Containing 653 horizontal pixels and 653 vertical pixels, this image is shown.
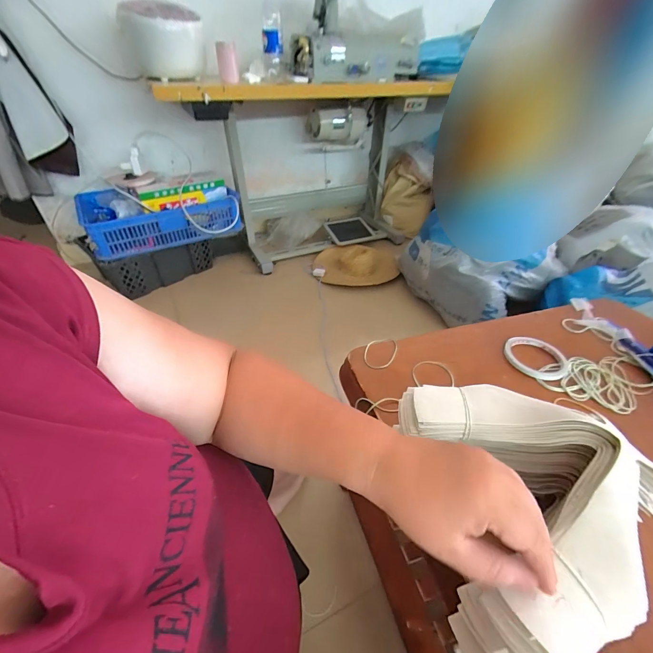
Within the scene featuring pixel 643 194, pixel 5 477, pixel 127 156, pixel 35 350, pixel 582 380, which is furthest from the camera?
pixel 643 194

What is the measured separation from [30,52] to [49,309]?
1.50 metres

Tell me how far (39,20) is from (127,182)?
19.42 inches

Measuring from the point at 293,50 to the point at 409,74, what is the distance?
0.51 meters

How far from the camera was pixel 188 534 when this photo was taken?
0.21 m

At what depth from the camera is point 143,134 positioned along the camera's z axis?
1285 mm

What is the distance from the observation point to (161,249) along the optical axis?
1313 mm

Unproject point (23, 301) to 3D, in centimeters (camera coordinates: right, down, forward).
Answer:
(-17.0, -1.4, 18.4)

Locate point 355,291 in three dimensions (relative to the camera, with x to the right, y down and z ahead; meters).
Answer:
(0.130, -0.157, 1.455)

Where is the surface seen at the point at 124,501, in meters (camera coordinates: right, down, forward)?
(-0.113, 0.098, 0.183)

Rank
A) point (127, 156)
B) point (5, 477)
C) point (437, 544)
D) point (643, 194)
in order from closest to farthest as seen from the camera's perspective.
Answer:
point (5, 477)
point (437, 544)
point (127, 156)
point (643, 194)

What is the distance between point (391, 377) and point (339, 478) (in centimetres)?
25.8

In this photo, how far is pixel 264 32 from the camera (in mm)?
1048

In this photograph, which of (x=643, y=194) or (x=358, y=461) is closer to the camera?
(x=358, y=461)

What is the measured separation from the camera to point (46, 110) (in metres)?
1.11

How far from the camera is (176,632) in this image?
0.17 metres

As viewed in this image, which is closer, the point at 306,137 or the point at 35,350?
the point at 35,350

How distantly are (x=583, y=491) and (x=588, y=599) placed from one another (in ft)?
0.27

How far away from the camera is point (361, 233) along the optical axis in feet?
5.64

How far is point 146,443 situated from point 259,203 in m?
1.61

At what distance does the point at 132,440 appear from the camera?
7.86 inches

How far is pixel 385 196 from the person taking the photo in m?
1.81

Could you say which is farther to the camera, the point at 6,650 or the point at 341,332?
the point at 341,332
